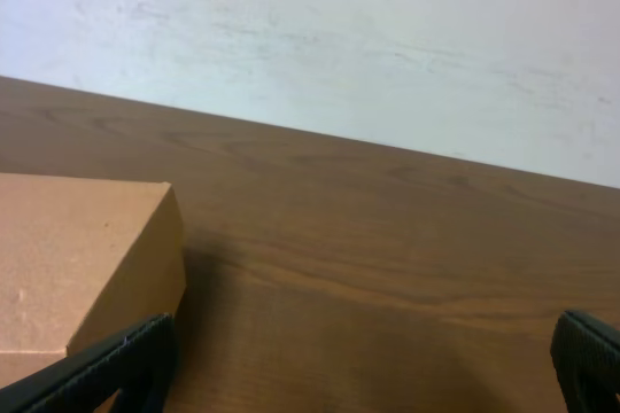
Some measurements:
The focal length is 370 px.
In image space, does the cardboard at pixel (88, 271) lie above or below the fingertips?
above
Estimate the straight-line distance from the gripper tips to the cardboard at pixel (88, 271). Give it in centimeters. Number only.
15.0
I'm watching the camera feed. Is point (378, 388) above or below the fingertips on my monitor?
below
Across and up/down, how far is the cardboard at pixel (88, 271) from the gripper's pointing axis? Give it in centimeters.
left 12.7 and down 3.1
